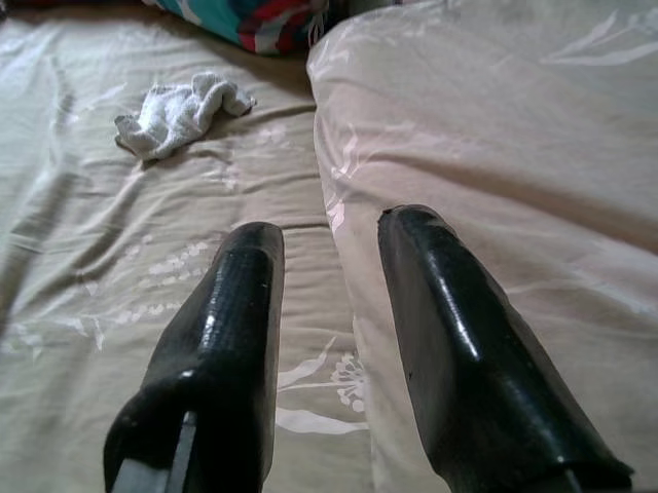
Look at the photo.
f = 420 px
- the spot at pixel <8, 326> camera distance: 39 cm
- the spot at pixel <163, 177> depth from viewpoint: 51 cm
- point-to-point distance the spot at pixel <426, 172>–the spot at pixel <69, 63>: 69 cm
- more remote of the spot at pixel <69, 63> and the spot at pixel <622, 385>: The spot at pixel <69, 63>
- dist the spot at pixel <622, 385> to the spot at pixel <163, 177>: 49 cm
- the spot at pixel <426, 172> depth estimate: 31 cm
